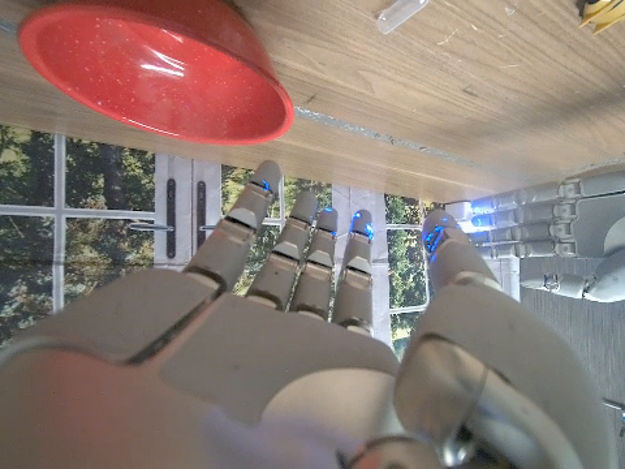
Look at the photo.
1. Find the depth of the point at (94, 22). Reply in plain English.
The point at (94, 22) is at a depth of 214 mm.
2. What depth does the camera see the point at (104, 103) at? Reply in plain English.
The camera sees the point at (104, 103) at a depth of 259 mm.
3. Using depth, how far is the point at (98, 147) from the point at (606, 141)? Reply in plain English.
distance from the point at (98, 147) to the point at (606, 141) is roughly 742 mm
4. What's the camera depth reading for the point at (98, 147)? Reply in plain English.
The camera's distance to the point at (98, 147) comes out to 510 mm.
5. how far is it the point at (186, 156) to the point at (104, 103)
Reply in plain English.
The actual distance between the point at (186, 156) and the point at (104, 103) is close to 289 mm.
